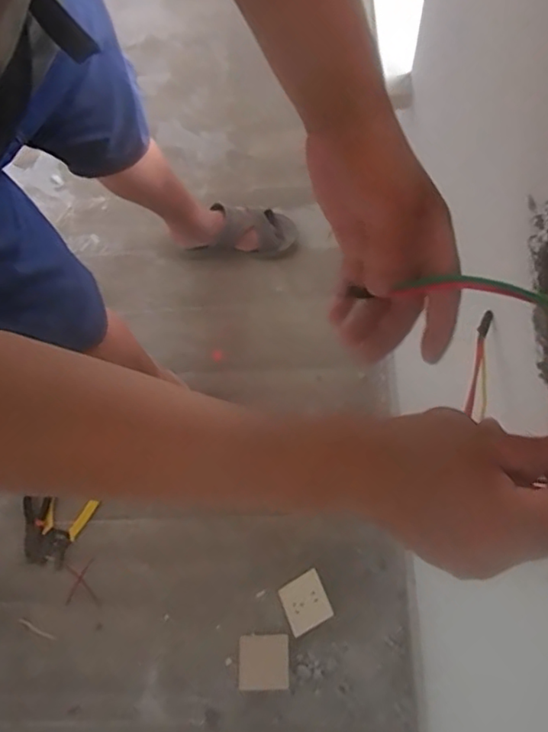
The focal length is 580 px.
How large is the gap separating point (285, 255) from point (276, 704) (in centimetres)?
85.5

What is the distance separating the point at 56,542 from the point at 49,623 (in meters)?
0.141

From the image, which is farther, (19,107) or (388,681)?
(388,681)

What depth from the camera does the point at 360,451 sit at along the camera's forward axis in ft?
0.962

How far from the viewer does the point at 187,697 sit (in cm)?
99.8

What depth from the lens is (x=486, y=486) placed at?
10.66 inches

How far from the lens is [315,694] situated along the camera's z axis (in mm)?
1002

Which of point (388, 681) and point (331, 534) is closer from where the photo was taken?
point (388, 681)

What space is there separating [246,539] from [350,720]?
34.2cm

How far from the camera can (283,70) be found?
1.200ft

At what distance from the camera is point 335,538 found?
1.073 meters

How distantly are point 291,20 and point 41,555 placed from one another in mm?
1033

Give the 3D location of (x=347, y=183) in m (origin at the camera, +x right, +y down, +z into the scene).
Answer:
(0.044, -0.108, 0.348)

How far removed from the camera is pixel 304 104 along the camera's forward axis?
1.196 ft

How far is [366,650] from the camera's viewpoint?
100.1 cm

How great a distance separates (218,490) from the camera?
0.304 metres

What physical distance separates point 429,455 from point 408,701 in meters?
0.828

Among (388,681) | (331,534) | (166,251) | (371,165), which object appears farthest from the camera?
(166,251)

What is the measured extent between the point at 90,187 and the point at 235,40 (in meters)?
0.522

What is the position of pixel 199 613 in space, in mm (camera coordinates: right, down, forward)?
(-134, 446, 1056)

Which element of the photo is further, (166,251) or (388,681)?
(166,251)

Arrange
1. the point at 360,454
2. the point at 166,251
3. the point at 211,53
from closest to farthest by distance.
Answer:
the point at 360,454, the point at 166,251, the point at 211,53

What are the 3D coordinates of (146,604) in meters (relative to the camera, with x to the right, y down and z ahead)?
(-0.233, 0.436, 1.072)
